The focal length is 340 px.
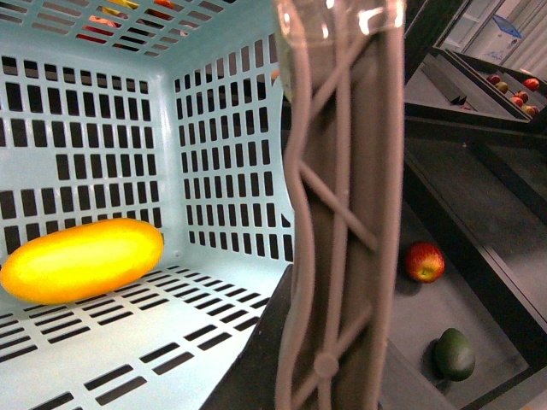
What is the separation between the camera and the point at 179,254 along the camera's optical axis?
1.119 ft

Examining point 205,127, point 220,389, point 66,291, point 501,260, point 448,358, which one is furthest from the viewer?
point 501,260

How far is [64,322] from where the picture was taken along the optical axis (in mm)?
234

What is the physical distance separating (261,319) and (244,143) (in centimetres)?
23.2

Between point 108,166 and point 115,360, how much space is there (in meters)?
0.17

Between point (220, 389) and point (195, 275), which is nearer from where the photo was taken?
point (220, 389)

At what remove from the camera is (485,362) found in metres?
0.63

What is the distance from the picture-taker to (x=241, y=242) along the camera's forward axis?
1.022ft

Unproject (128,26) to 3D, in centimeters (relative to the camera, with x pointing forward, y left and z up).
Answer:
(25.9, 11.1, 14.1)

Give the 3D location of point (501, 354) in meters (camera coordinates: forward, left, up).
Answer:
(0.664, -0.448, -0.286)

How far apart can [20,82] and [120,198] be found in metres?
0.12

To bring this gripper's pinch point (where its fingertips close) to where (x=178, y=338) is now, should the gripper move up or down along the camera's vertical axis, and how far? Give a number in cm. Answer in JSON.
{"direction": "down", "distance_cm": 6.6}

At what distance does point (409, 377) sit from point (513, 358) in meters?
0.79

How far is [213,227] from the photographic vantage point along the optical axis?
328 millimetres

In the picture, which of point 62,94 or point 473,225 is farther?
point 473,225

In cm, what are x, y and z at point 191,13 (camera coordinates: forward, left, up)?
(26.0, 6.3, 15.1)

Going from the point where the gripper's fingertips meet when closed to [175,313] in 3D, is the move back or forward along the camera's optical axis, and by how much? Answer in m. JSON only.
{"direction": "forward", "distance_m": 0.145}

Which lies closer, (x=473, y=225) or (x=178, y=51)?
(x=178, y=51)

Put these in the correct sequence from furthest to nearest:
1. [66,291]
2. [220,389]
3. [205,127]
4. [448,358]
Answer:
[448,358] > [205,127] > [66,291] > [220,389]

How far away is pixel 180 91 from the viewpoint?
32.6 cm

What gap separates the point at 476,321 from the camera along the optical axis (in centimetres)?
70.3

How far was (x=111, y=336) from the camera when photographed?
221 millimetres

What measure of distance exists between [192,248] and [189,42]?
18.9 centimetres

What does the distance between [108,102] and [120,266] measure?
0.487 feet

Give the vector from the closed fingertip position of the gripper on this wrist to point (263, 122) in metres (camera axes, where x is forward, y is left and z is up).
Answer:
(0.171, 0.018, 0.088)

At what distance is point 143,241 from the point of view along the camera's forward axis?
0.924 ft

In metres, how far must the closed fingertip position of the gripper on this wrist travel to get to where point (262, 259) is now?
0.20
